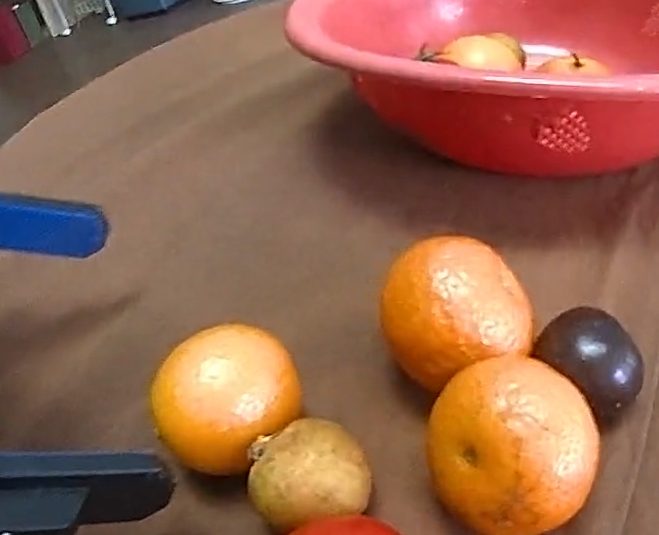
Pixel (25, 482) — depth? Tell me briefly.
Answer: The estimated depth of pixel (25, 482) from the camera is 9.8 centimetres.
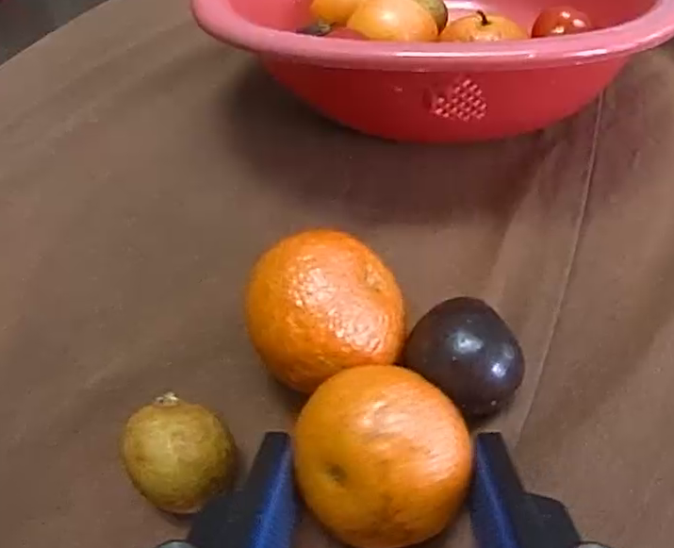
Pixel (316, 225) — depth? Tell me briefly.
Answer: The estimated depth of pixel (316, 225) from the camera is 18.6 centimetres.
